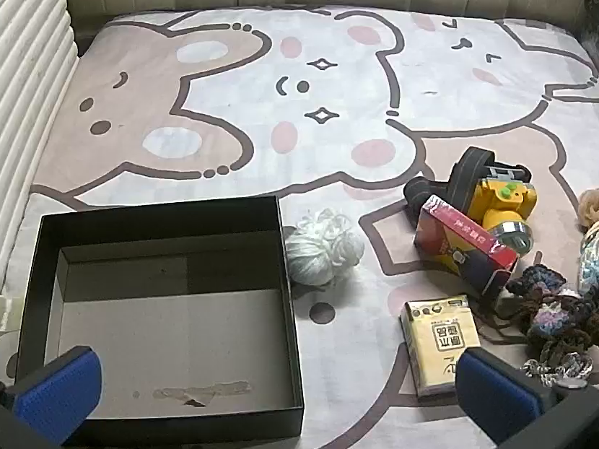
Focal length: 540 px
If you set the box seen at (x=177, y=294) next to the white yarn ball seen at (x=325, y=245) on a table, which would be smaller? the white yarn ball
right or left: where does the box seen at (x=177, y=294) have to go to get to the white yarn ball seen at (x=325, y=245)? right
